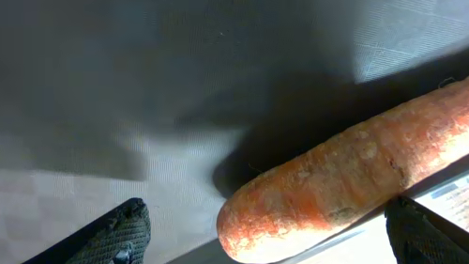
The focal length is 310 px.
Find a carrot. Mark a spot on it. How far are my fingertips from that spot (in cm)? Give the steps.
Where the fingertips would meet: at (263, 213), depth: about 9.5 cm
Carrot: at (375, 175), depth: about 8.5 cm
Forward = object depth - fingertip depth = 8.5 - 9.5 = -1.0 cm
Right of the fingertips: about 3.2 cm
Down from the fingertips: about -1.4 cm
Straight-line distance = sqrt(forward^2 + right^2 + down^2) = sqrt((-1.0)^2 + 3.2^2 + (-1.4)^2) = 3.6 cm
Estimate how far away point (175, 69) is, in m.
0.090
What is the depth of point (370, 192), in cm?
8.5
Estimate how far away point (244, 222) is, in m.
0.089
